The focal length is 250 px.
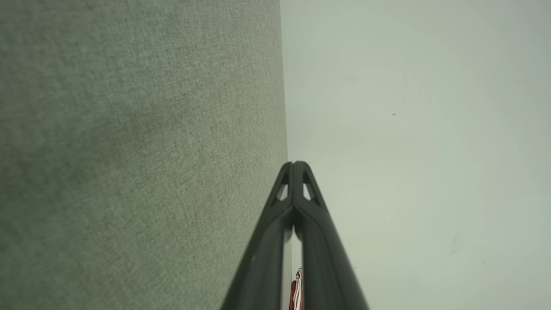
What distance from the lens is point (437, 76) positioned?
410mm

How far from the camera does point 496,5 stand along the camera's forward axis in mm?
354

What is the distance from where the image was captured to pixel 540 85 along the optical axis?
1.262 feet

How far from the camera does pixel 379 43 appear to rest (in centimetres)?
39.3

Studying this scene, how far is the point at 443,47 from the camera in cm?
39.1

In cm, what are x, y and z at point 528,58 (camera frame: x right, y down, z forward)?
(44.3, -16.9, 37.3)

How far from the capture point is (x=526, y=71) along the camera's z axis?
0.38m

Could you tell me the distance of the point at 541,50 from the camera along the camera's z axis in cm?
36.4

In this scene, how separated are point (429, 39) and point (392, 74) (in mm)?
83

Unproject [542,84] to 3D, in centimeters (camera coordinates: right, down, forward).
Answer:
(48.0, -12.6, 38.3)

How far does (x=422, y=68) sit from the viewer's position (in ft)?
1.33

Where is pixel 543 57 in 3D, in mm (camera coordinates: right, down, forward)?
(469, -170, 368)

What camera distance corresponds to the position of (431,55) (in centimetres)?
39.7

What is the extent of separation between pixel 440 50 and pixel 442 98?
87 mm
